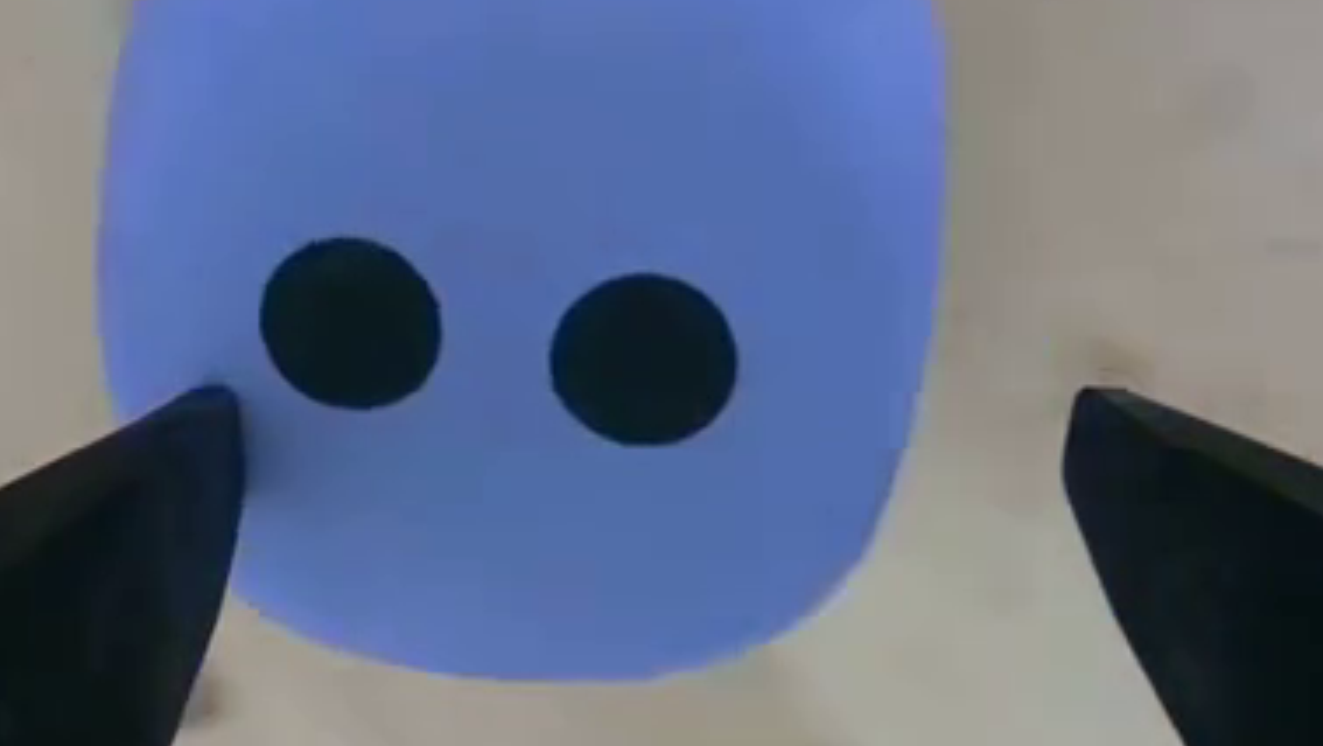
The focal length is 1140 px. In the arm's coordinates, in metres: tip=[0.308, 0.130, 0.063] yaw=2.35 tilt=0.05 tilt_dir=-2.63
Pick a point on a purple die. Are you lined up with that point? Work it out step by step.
Purple die: pixel (526, 169)
Where the gripper would land: (652, 439)
Error right in the picture: about -0.012 m
Error up in the picture: about 0.026 m
Picture right, in the arm's axes = (cos(yaw), sin(yaw)) = (cos(2.35), sin(2.35)) = (-0.703, 0.711)
Picture up, in the arm's axes = (-sin(yaw), cos(yaw)) = (-0.711, -0.703)
Move = error right * picture right + error up * picture up = -0.012 * (-0.703, 0.711) + 0.026 * (-0.711, -0.703) = (-0.010, -0.027) m
Target = tip + move = (0.308, 0.130) + (-0.010, -0.027) = (0.298, 0.103) m
Length of the move = sqrt((-0.010)^2 + (-0.027)^2) = 0.029 m
Lined up (within 0.02 m)? 0.029 >= 0.02, so no
